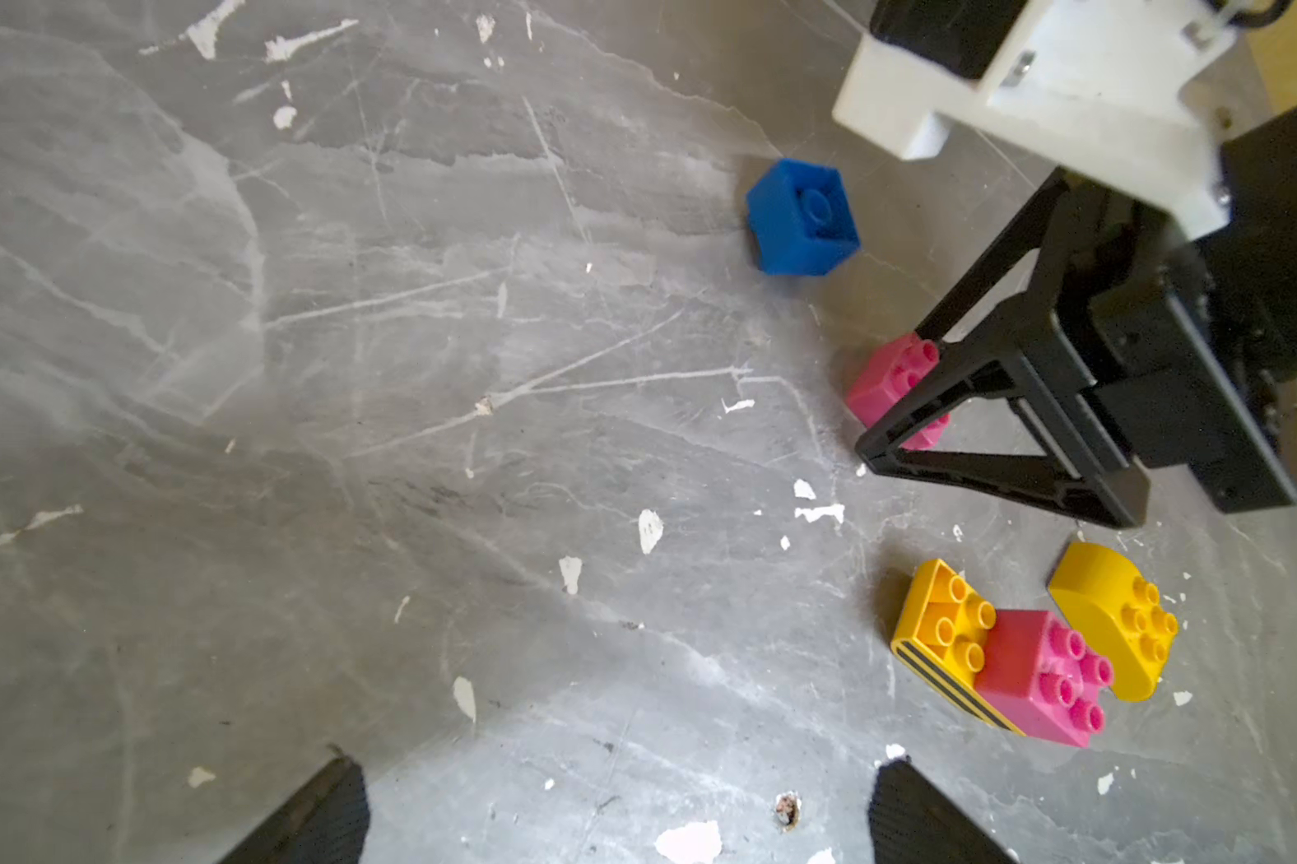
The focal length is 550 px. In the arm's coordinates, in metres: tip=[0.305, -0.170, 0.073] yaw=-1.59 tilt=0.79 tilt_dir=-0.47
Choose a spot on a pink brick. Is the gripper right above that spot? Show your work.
Pink brick: pixel (1042, 676)
Where the gripper would land: (518, 723)
Offset right in the picture ≈ 0.164 m
Offset up in the picture ≈ 0.009 m
Picture right, in the arm's axes = (cos(yaw), sin(yaw)) = (cos(-1.59), sin(-1.59)) = (-0.019, -1.000)
Picture up, in the arm's axes = (-sin(yaw), cos(yaw)) = (1.000, -0.019)
Move = offset right × picture right + offset up × picture up = 0.164 × (-0.019, -1.000) + 0.009 × (1.000, -0.019) = (0.006, -0.164) m
Goal = tip + move = (0.305, -0.170) + (0.006, -0.164) = (0.311, -0.334) m
Distance to move = √(0.006² + (-0.164)²) = 0.164 m
Lined up (within 0.02 m)? 0.164 ≥ 0.02, so no
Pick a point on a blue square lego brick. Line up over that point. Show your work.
Blue square lego brick: pixel (800, 217)
Where the gripper would land: (518, 723)
Offset right in the picture ≈ 0.090 m
Offset up in the picture ≈ 0.157 m
Picture right, in the arm's axes = (cos(yaw), sin(yaw)) = (cos(-1.59), sin(-1.59)) = (-0.019, -1.000)
Picture up, in the arm's axes = (-sin(yaw), cos(yaw)) = (1.000, -0.019)
Move = offset right × picture right + offset up × picture up = 0.090 × (-0.019, -1.000) + 0.157 × (1.000, -0.019) = (0.155, -0.093) m
Goal = tip + move = (0.305, -0.170) + (0.155, -0.093) = (0.460, -0.263) m
Distance to move = √(0.155² + (-0.093)²) = 0.181 m
Lined up to begin with (within 0.02 m)? 0.181 ≥ 0.02, so no
